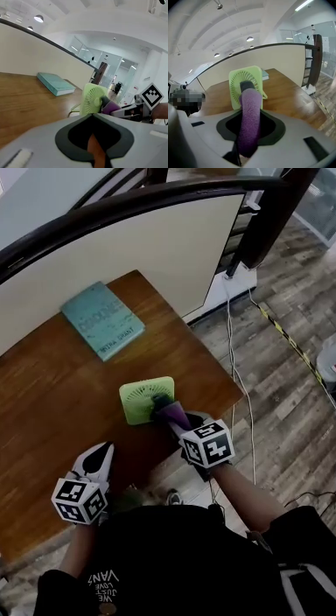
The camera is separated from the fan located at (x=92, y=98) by 0.22 meters.
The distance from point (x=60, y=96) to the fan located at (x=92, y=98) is 0.20 meters.
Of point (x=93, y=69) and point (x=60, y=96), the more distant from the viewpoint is point (x=93, y=69).
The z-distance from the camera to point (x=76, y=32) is 2.31 meters.
